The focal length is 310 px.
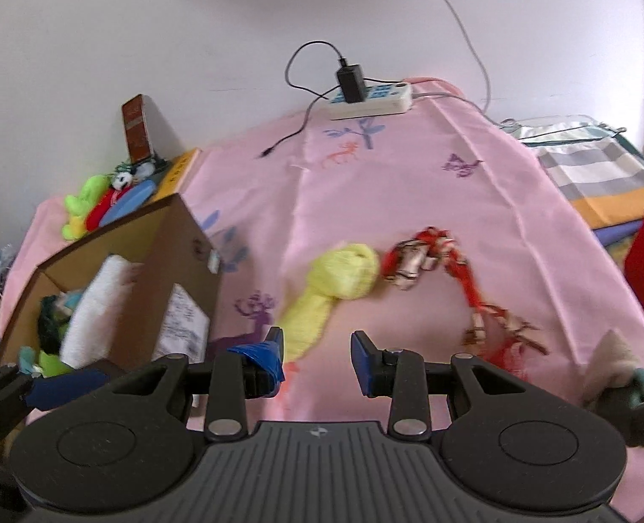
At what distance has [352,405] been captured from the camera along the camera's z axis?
0.216 metres

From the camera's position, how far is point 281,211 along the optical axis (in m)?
0.404

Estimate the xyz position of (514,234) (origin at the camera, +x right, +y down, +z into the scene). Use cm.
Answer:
(18.7, -2.6, 26.6)

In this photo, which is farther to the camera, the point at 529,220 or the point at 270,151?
the point at 270,151

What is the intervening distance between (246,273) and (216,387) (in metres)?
0.287

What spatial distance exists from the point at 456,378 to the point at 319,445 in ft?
0.149

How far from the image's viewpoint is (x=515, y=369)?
0.180 m

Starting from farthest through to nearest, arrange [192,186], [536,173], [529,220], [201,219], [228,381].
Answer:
[192,186] > [201,219] > [536,173] > [529,220] > [228,381]

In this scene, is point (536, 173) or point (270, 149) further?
point (270, 149)

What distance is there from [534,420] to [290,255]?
0.284 m

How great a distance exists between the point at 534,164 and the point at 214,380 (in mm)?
427

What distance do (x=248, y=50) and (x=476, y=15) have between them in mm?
506

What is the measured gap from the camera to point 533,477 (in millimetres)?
36

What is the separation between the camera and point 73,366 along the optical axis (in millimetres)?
216

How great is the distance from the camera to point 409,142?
436mm

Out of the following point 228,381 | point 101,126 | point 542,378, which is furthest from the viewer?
point 101,126

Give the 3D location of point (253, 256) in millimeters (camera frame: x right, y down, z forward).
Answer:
(-79, -6, 361)

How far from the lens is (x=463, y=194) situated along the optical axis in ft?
1.074

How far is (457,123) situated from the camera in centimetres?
43.4

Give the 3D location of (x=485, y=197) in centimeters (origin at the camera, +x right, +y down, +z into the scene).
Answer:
(18.0, -7.0, 31.2)

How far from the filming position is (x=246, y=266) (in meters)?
0.359

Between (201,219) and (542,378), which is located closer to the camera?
(542,378)

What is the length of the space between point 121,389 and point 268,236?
0.317 m
